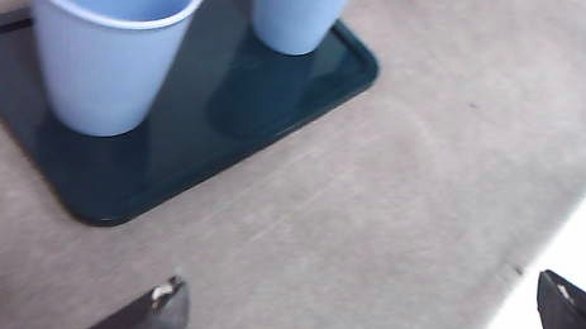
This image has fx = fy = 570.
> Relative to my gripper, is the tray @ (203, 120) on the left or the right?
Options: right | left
left
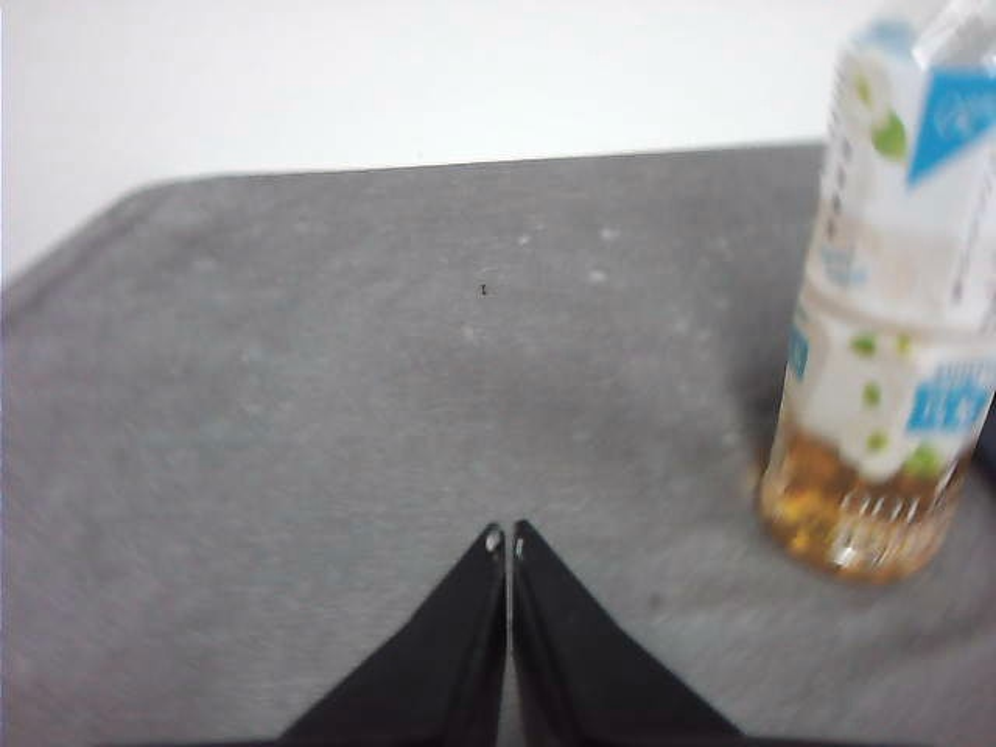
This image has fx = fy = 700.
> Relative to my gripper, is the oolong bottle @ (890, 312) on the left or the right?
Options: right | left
right
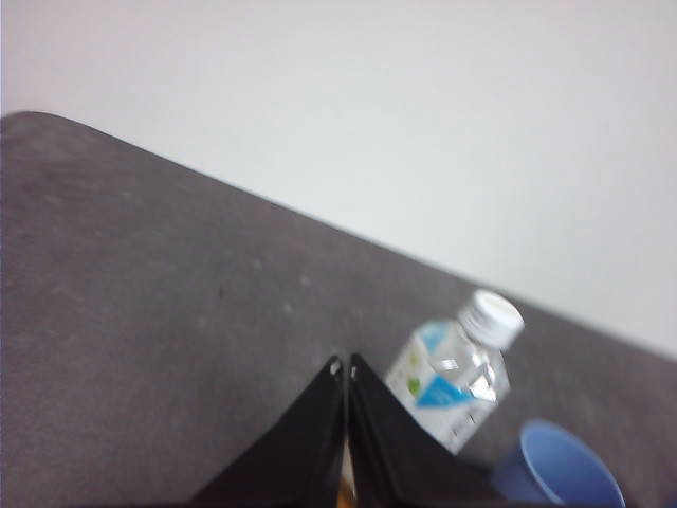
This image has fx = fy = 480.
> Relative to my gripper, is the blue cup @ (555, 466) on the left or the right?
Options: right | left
right
